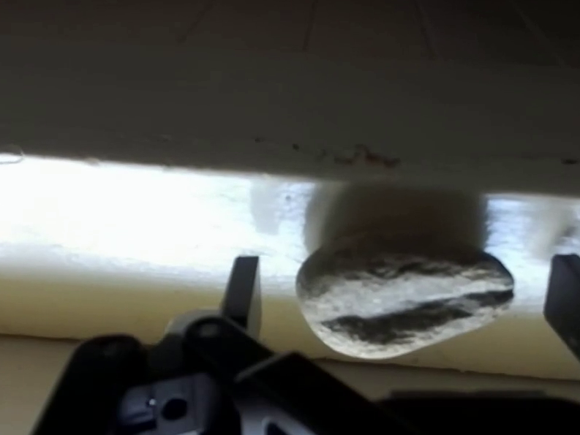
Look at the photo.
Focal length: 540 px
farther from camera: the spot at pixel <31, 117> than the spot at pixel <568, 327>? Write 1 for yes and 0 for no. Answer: 1
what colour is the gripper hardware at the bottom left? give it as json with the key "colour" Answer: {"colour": "black"}
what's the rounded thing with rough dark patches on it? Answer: it looks like a stone.
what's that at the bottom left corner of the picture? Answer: part of the robot's gripper
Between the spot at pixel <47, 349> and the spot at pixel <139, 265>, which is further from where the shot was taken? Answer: The spot at pixel <47, 349>.
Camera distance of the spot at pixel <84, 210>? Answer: About 0.168 m.
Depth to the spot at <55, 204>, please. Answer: About 0.167 m.
